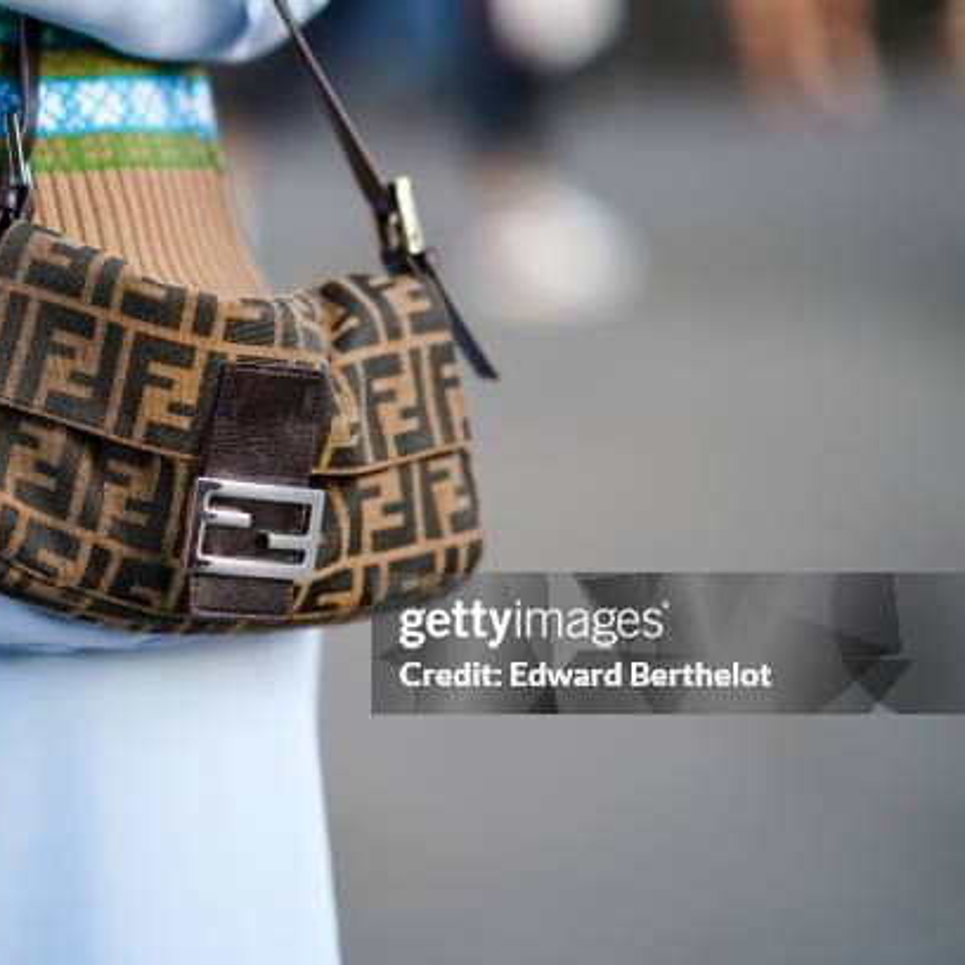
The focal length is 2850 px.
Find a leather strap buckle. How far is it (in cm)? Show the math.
Position in the image: (263, 535)
Edge pixels: (192, 521), (320, 538)
Apparent size = sqrt((320 - 192)**2 + (538 - 521)**2) = 129 px
True size ~ 5.8 cm
Distance = focal length * true size / apparent size = 2850 * 5.8 / 129 = 128.1 cm
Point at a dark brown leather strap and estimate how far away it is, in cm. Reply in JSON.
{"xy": [8, 180], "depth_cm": 128.1}
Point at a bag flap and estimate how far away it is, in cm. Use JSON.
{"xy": [188, 341], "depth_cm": 128.3}
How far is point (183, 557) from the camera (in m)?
1.272
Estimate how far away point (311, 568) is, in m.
1.295
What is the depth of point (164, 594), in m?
1.274
